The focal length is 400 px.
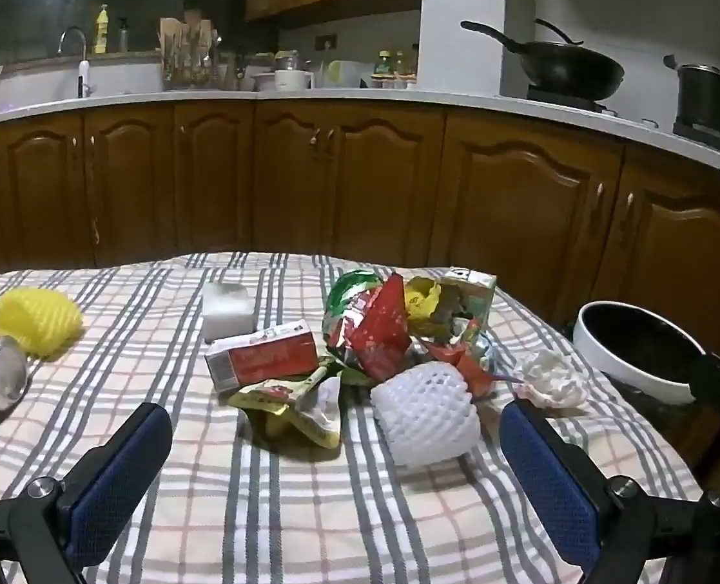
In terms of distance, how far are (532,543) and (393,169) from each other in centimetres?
102.8

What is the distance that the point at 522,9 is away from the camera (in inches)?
40.54

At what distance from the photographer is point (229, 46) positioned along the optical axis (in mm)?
1707

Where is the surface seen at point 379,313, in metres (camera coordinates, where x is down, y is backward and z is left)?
(0.016, -0.306, -0.015)

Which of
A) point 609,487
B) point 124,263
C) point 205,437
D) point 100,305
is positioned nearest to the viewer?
point 609,487

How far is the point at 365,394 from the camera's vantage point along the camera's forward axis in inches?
12.67

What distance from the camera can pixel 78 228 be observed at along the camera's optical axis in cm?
114.8

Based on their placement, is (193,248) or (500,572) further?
(193,248)

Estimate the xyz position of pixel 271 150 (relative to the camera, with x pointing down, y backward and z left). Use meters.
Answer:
(-0.553, -1.465, 0.340)

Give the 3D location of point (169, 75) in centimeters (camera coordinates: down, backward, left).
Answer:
(-99.8, -147.4, 85.2)

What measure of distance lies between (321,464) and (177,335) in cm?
21.0

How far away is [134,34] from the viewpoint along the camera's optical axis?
1.423m

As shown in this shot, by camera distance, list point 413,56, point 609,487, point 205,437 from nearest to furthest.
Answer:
point 609,487
point 205,437
point 413,56

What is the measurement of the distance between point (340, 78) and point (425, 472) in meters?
1.592

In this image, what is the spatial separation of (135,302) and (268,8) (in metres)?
1.970

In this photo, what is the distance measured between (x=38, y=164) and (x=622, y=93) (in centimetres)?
197.8

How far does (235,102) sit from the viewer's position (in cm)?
141.4

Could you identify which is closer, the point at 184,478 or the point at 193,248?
the point at 184,478

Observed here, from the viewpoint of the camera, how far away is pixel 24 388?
245mm

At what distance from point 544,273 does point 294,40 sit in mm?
1997

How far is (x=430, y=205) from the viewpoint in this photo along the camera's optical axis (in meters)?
1.040

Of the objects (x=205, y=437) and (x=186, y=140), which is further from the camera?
(x=186, y=140)

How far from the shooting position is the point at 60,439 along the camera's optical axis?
21.9cm
